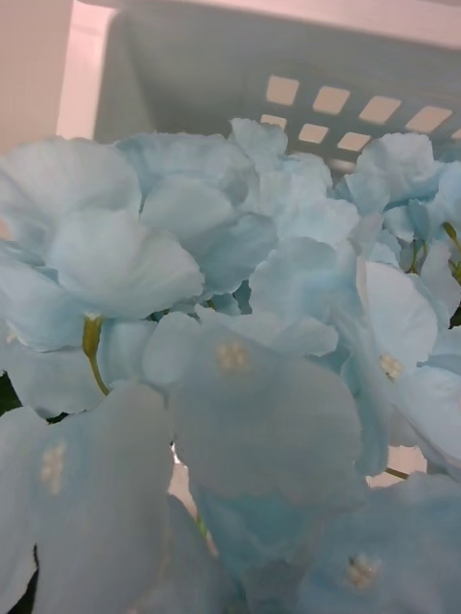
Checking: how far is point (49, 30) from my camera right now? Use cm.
Depth: 25.9 cm.
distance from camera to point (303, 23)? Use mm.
139 mm.
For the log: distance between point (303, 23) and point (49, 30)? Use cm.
Close to 21.3 cm.
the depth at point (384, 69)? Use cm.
Looks like 15.1 cm.
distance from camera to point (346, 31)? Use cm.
13.9 cm.
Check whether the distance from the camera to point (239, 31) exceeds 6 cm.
Yes.
